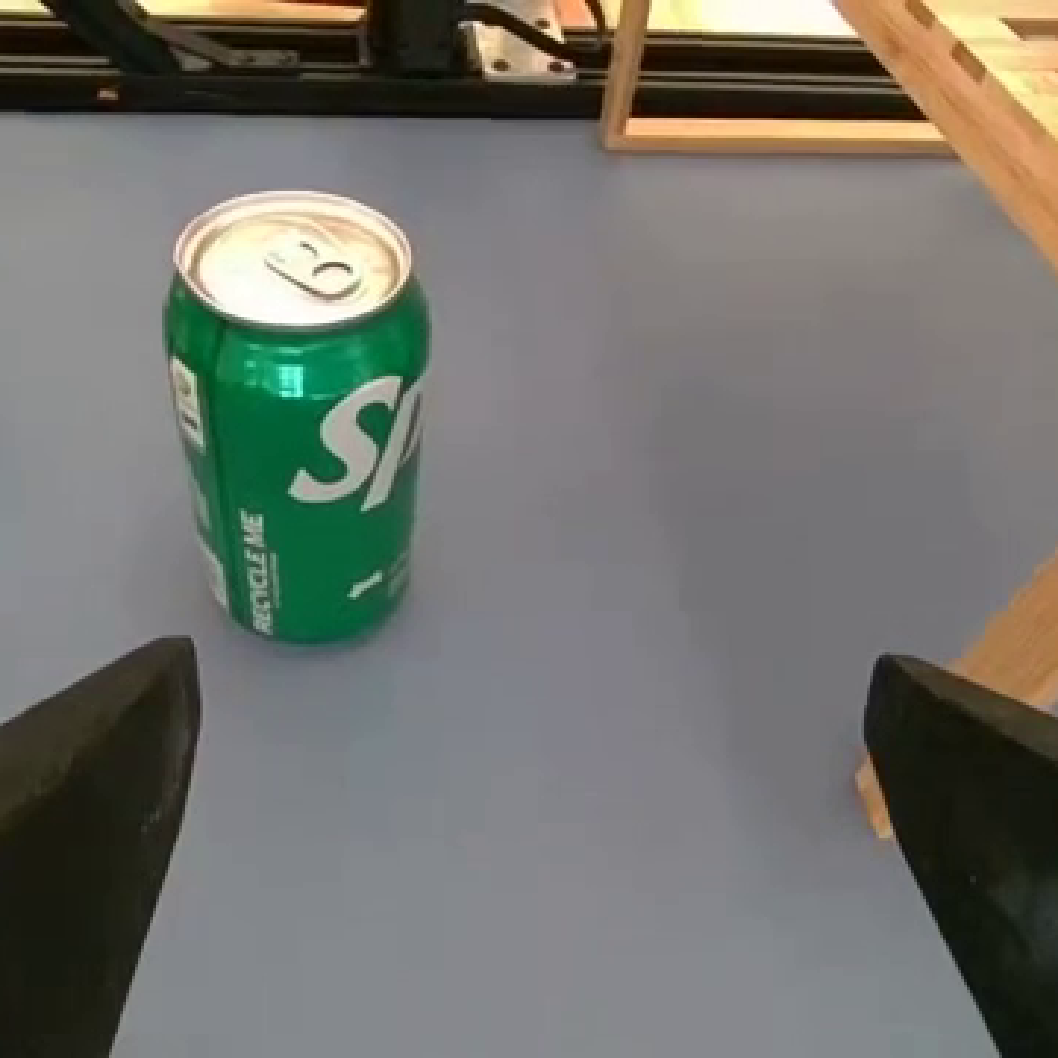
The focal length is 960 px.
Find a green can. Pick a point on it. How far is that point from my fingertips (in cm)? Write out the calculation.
Where the fingertips would meet: at (545, 695), depth ≈ 10.9 cm
Green can: at (301, 418), depth ≈ 22.0 cm
Ahead = object depth − fingertip depth = 22.0 − 10.9 = 11.1 cm
Right of the fingertips ≈ -4.6 cm
Down from the fingertips ≈ -4.5 cm
Straight-line distance = √(ahead² + right² + down²) = √(11.1² + (-4.6)² + (-4.5)²) = 12.8 cm
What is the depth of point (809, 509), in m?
0.352
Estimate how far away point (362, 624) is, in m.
0.292
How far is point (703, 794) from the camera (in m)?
0.276
